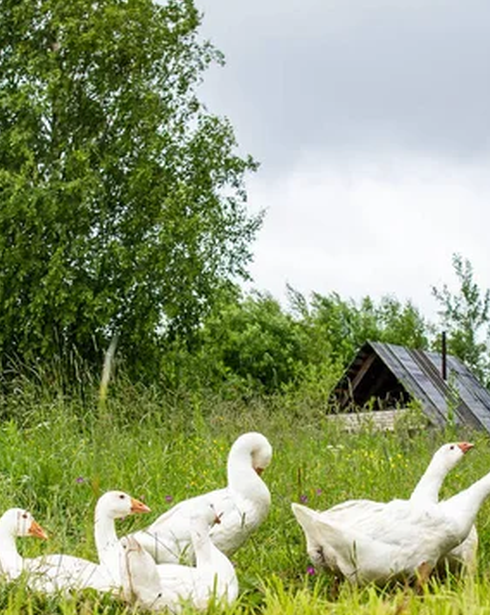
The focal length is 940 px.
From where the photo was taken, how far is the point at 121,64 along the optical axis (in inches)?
879

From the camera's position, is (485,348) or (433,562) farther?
(485,348)

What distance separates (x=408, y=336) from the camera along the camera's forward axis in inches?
1894

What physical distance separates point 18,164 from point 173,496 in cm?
1642

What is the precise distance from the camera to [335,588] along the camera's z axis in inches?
190

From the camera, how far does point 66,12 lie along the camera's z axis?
21.1 metres

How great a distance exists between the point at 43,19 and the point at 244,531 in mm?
19276

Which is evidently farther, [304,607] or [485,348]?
[485,348]

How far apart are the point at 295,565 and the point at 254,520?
1.70 ft

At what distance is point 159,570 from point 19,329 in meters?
17.7

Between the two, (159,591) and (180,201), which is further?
(180,201)

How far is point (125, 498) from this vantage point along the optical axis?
15.3ft

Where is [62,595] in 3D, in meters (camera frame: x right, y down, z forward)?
(-0.73, 1.15, 3.67)

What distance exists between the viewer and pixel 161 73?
22694mm

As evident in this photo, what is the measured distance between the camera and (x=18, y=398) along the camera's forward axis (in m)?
9.71

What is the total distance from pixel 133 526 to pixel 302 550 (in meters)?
1.09

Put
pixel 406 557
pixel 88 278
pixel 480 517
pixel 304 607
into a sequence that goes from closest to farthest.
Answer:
pixel 304 607 → pixel 406 557 → pixel 480 517 → pixel 88 278

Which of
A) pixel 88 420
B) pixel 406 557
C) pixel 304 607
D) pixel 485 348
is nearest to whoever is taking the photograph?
pixel 304 607

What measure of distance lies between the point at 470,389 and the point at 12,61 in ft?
45.2

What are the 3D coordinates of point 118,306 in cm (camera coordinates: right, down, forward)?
(-286, -1, 2113)

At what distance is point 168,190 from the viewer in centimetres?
2197

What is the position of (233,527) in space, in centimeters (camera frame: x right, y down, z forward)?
(-6, 120, 505)

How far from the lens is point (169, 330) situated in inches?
892
